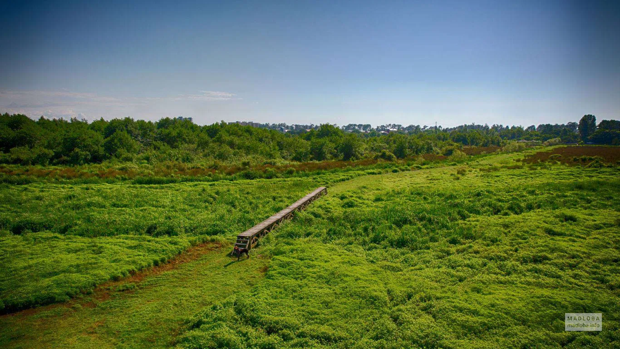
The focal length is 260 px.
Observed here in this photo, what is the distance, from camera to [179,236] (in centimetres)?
1419

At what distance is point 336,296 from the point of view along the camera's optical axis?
8.74 m

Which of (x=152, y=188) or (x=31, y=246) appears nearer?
(x=31, y=246)

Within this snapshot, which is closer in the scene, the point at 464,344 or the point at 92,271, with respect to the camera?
the point at 464,344

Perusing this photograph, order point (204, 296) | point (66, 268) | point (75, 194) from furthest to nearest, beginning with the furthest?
point (75, 194)
point (66, 268)
point (204, 296)

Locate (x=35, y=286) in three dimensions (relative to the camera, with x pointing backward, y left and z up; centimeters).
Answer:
(-955, 994, -405)

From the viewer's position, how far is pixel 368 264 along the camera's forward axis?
1096cm

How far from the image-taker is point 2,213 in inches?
658

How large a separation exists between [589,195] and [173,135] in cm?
6680

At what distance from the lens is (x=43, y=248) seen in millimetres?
12641

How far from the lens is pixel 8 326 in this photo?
26.0ft

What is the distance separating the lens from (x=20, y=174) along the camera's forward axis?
28.9 metres

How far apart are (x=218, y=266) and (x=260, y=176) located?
70.1 feet

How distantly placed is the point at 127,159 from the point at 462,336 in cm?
5378

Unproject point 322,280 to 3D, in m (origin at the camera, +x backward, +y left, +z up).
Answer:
(-9.71, -0.44, -3.90)

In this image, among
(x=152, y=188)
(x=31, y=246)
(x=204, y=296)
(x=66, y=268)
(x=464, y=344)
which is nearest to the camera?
(x=464, y=344)

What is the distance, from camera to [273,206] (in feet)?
63.5

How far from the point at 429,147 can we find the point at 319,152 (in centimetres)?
3033

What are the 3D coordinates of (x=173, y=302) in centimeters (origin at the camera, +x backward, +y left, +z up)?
(-875, 452, -425)

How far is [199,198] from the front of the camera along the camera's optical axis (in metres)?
21.4

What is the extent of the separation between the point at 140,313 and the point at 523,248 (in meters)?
14.7

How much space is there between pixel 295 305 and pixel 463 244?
8.51 metres

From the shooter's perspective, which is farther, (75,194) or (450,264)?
(75,194)
